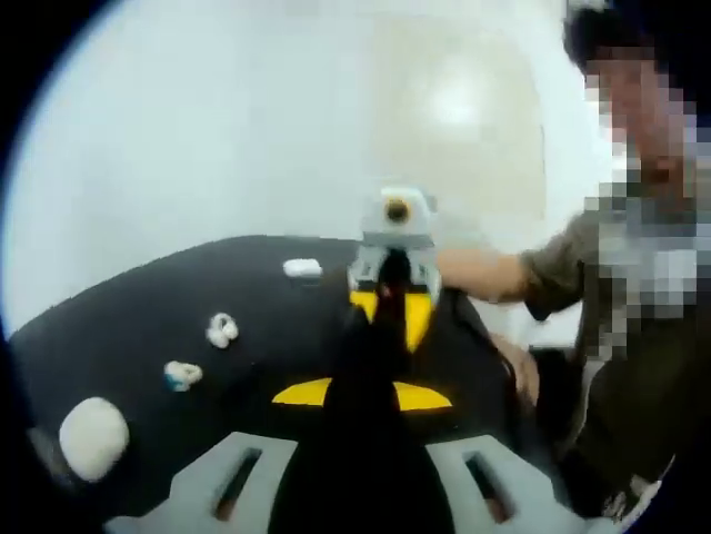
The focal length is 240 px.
Q: The surface at 208,292 — depth? Roughly is fine.
A: 278 millimetres
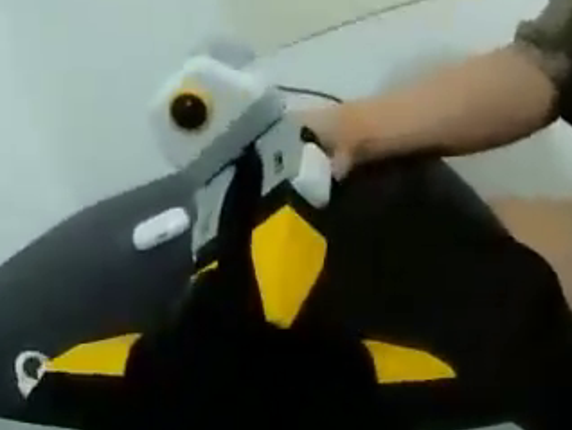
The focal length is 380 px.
Q: The surface at 337,53 — depth? Roughly is fine.
A: 634 millimetres
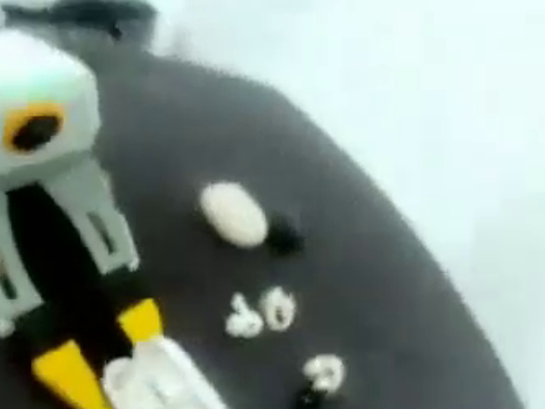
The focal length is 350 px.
Q: The surface at 472,233 — depth? Roughly is fine.
A: 554 millimetres
